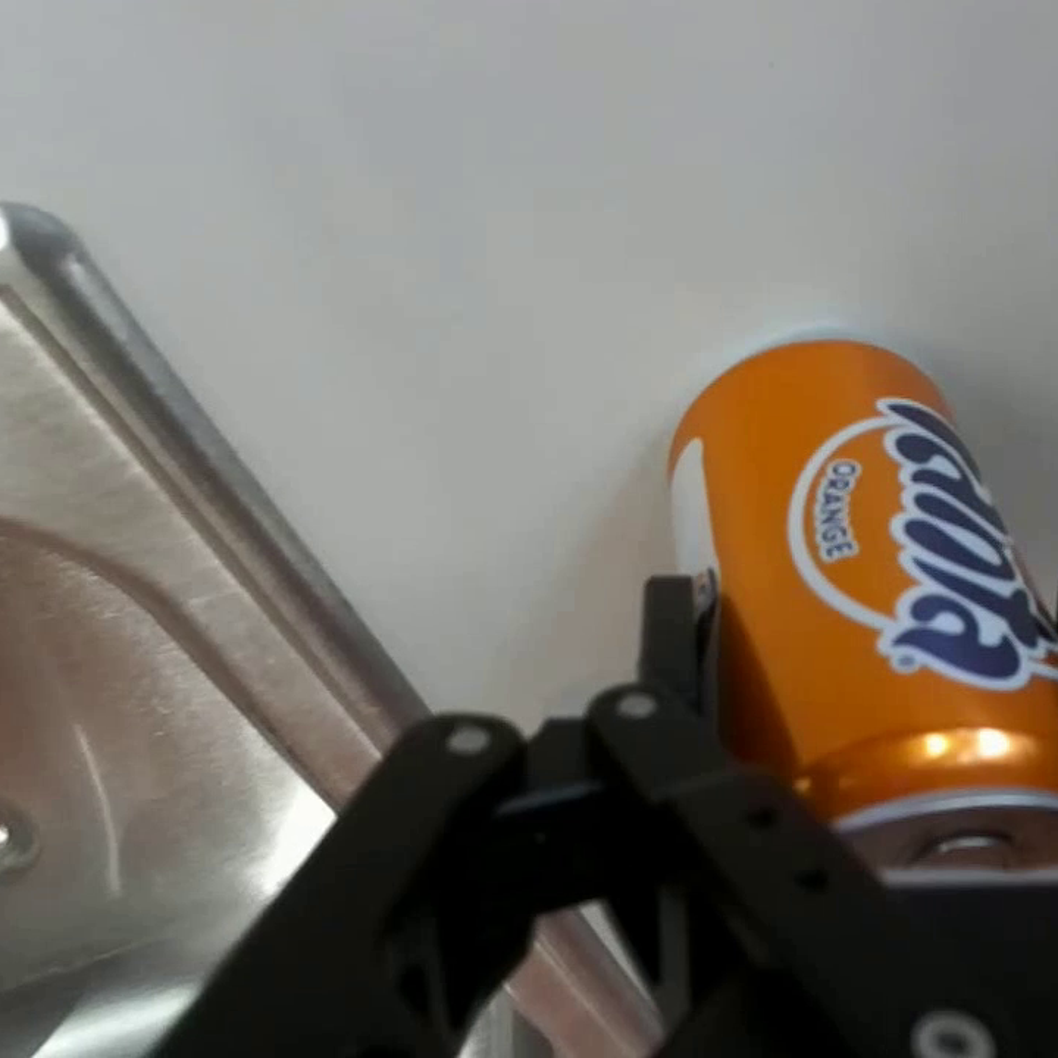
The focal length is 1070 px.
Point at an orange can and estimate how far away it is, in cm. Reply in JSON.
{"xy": [900, 685], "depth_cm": 13.3}
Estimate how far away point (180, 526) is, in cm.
20.0
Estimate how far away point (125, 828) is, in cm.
39.2
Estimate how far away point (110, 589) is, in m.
0.322
